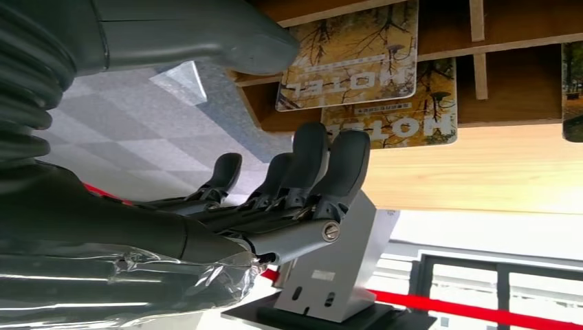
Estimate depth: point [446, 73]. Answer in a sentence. From where the picture was taken, point [446, 73] is about 131 mm away.
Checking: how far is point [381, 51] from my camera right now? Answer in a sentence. From the lens, point [381, 51] is about 125 mm away.
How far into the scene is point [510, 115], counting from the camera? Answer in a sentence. The scene depth at point [510, 115] is 123 mm.
